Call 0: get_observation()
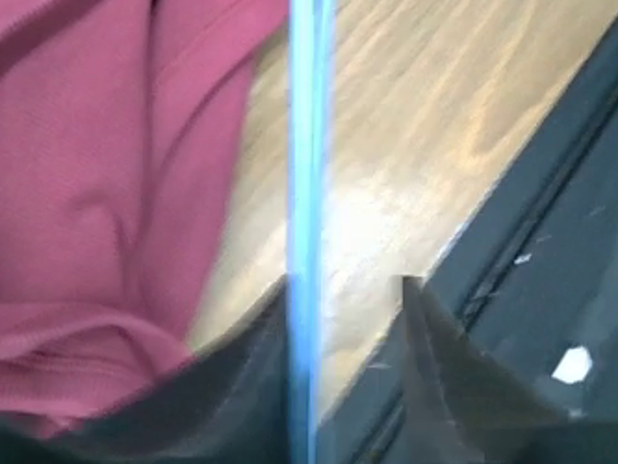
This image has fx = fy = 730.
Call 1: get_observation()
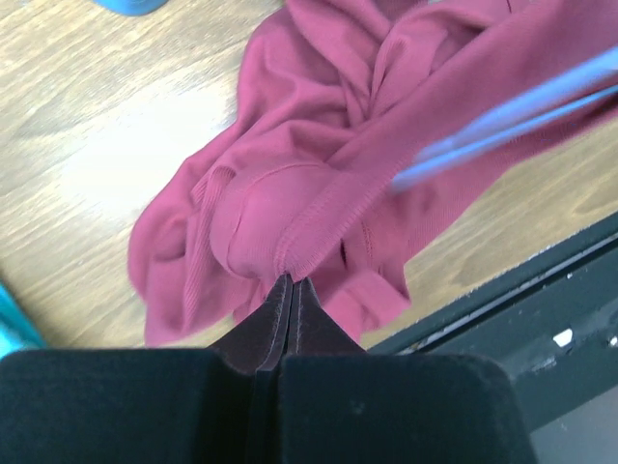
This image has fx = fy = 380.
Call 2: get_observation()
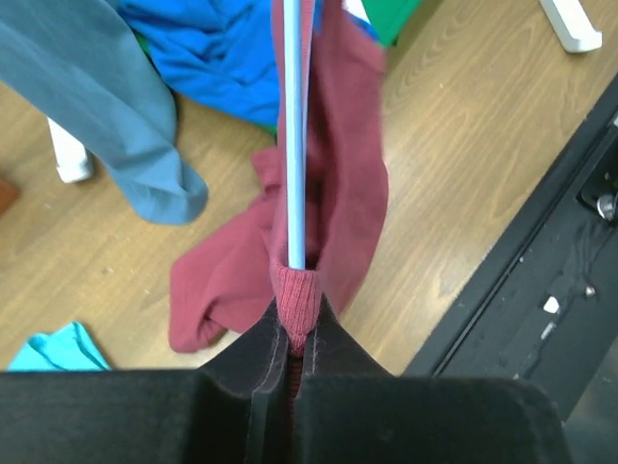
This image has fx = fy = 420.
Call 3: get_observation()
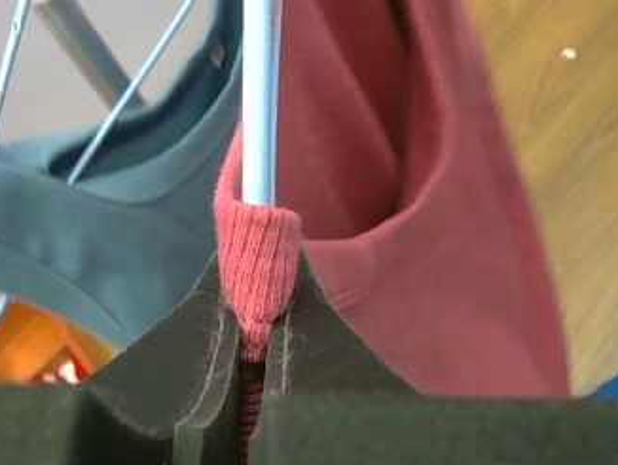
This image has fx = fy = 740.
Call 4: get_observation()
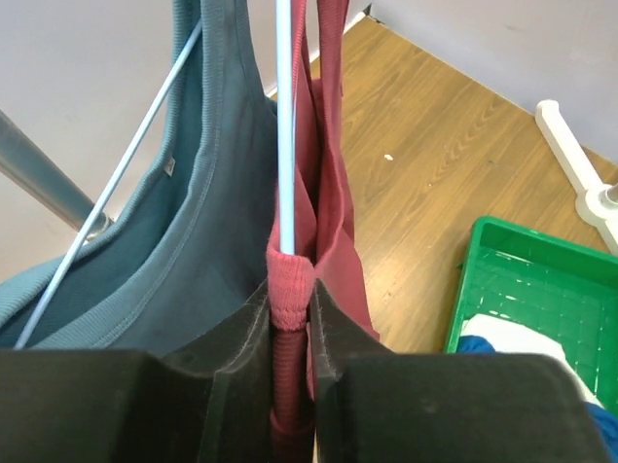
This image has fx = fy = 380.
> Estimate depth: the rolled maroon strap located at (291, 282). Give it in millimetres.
Looks like 113 millimeters.
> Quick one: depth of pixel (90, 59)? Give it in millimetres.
Pixel (90, 59) sits about 391 millimeters away.
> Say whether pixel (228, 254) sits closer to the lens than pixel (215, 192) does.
No.
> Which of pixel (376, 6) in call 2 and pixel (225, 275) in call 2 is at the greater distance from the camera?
I think pixel (376, 6) in call 2.
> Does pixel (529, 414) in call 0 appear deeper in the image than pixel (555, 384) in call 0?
No.
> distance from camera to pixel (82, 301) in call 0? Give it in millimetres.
It's about 237 millimeters away.
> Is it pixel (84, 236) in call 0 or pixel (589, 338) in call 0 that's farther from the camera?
My answer is pixel (589, 338) in call 0.
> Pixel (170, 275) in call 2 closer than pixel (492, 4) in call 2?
Yes.
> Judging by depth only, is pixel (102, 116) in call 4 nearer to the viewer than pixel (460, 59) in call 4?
Yes.
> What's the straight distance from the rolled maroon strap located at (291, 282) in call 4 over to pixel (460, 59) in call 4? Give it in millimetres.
725 millimeters
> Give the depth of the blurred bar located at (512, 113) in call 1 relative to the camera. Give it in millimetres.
Somewhere near 206 millimeters.
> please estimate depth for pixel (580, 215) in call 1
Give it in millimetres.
289 millimeters.
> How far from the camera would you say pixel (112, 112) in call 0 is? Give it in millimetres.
The depth is 239 millimeters.
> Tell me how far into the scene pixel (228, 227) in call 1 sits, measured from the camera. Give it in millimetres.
187 millimeters.
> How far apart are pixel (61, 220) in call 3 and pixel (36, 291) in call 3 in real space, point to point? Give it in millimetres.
Approximately 35 millimeters.
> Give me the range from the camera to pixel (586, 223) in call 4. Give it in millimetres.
Its depth is about 549 millimeters.
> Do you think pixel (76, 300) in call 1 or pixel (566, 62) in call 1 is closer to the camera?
Pixel (566, 62) in call 1.
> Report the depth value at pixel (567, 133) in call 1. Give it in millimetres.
Roughly 217 millimeters.
